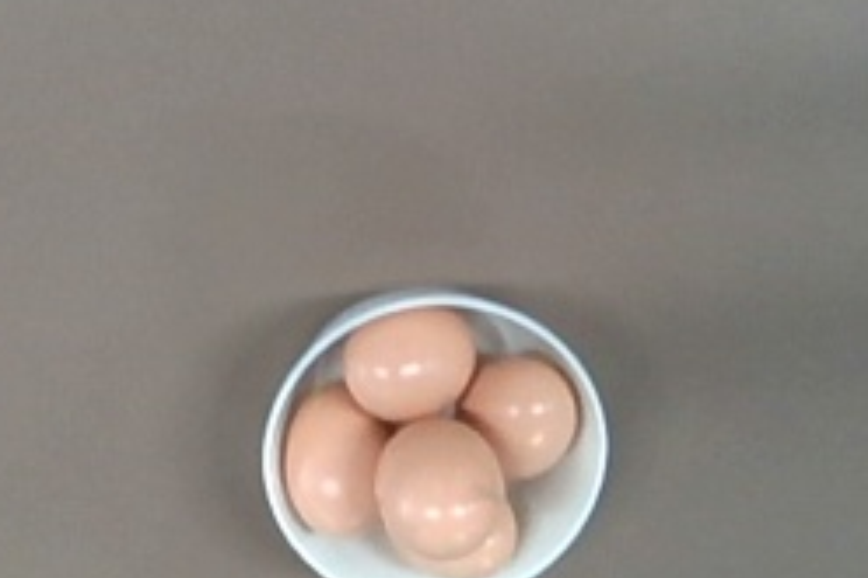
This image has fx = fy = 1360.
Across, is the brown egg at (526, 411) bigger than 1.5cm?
yes
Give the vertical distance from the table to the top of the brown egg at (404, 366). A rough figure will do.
5cm
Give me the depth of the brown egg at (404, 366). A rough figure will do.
46cm
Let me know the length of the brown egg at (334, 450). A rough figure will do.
5cm
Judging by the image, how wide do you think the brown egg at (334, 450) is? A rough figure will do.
3cm
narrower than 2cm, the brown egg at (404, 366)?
no
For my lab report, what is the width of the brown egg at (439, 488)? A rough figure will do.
4cm
